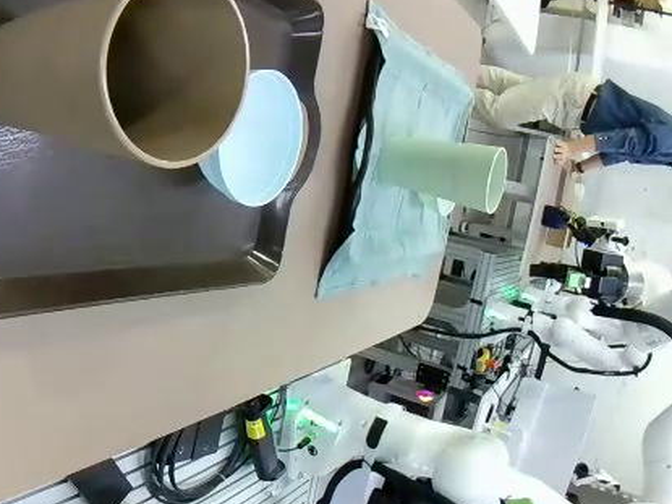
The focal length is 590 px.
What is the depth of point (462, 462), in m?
0.94
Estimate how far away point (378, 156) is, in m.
0.76
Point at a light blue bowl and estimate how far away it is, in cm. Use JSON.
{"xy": [253, 164], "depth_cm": 46.2}
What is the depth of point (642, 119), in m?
2.15
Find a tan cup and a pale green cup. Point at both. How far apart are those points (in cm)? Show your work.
Tan cup: at (130, 68), depth ≈ 30.1 cm
Pale green cup: at (465, 174), depth ≈ 69.7 cm
Difference in the image plane ≈ 29.6 cm
Depth difference = 69.7 - 30.1 = 39.6 cm
Distance = √(difference in the image plane² + depth difference²) = √(29.6² + 39.6²) = 49.4 cm
